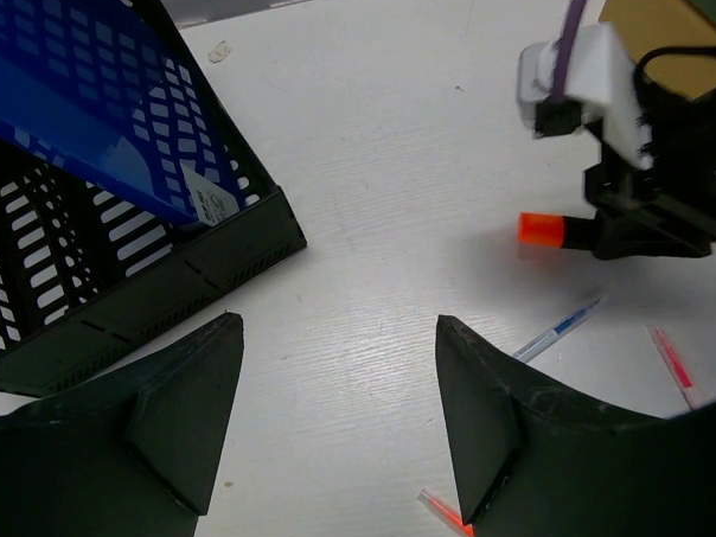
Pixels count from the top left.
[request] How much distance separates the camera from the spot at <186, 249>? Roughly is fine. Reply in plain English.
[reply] Somewhere near 32cm.
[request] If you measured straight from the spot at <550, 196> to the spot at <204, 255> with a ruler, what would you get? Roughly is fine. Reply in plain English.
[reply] Close to 29cm.
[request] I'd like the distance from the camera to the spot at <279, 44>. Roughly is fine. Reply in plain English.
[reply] 51cm from the camera.
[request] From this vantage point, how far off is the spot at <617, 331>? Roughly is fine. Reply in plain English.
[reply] It's about 36cm away.
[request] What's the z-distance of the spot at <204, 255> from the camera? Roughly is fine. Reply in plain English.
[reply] That's 34cm.
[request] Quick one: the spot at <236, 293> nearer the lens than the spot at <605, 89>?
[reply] no
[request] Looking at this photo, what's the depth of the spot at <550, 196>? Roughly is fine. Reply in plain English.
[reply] It's 41cm away.
